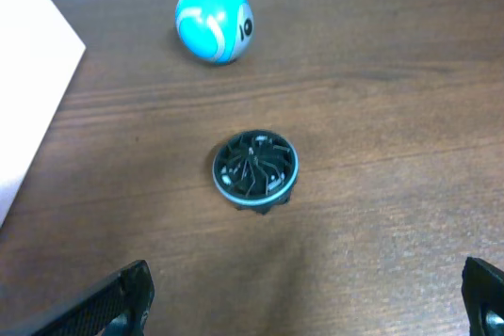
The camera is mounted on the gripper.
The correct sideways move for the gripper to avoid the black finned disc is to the right.
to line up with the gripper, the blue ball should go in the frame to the right.
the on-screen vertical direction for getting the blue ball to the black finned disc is down
